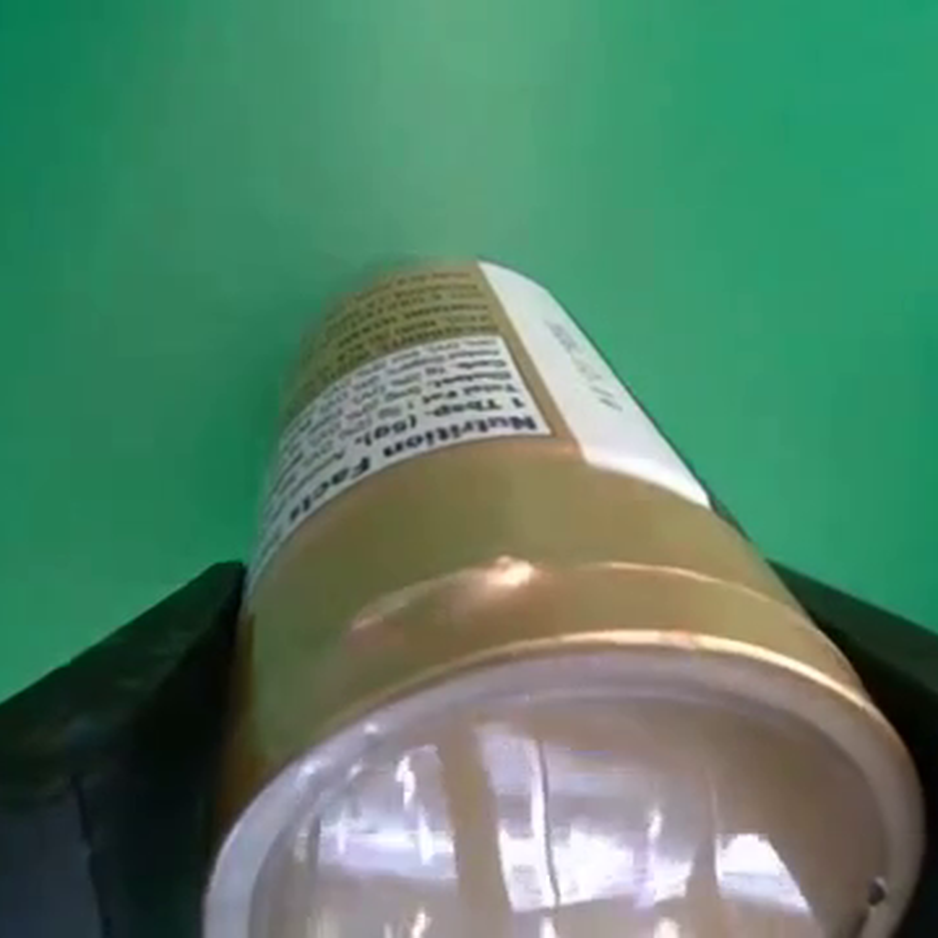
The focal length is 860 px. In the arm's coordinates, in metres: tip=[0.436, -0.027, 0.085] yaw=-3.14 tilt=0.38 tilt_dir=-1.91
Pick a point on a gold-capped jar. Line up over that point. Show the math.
Gold-capped jar: pixel (511, 600)
Spot straight below the gripper: (482, 617)
Gap right in the picture ~ -0.007 m (measured in the arm's xy plane; from this camera angle, the point appears right of the landing spot)
Gap up in the picture ~ 0.009 m
Picture right, in the arm's axes = (cos(yaw), sin(yaw)) = (cos(-3.14), sin(-3.14)) = (-1.000, -0.002)
Picture up, in the arm's axes = (-sin(yaw), cos(yaw)) = (0.002, -1.000)
Move = gap right * picture right + gap up * picture up = -0.007 * (-1.000, -0.002) + 0.009 * (0.002, -1.000) = (0.007, -0.009) m
Target = tip + move = (0.436, -0.027) + (0.007, -0.009) = (0.443, -0.036) m
Length of the move = sqrt(0.007**2 + (-0.009)**2) = 0.011 m
Lined up already (within 0.02 m)? 0.011 < 0.02, so yes
